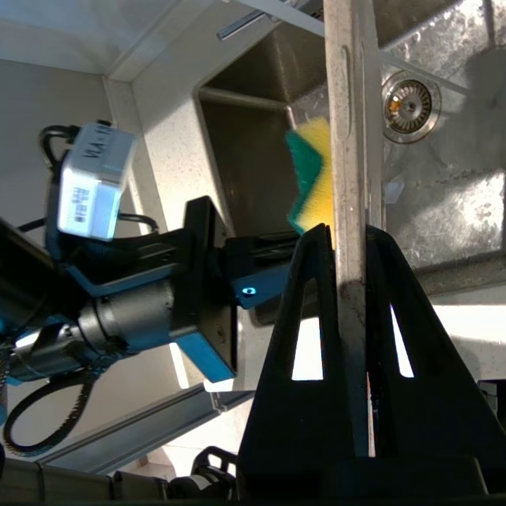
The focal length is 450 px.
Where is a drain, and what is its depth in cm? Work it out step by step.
Pixel: (411, 99)
Opposite edges: (411, 75), (411, 142)
Span in pixels = 142 - 75 = 67 px
Actual span: about 10.5 cm
Distance from the camera = focal length * actual span / span in pixels = 450 * 10.5 / 67 = 70.5 cm
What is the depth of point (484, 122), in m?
0.639
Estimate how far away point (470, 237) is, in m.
0.667
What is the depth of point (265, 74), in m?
0.708
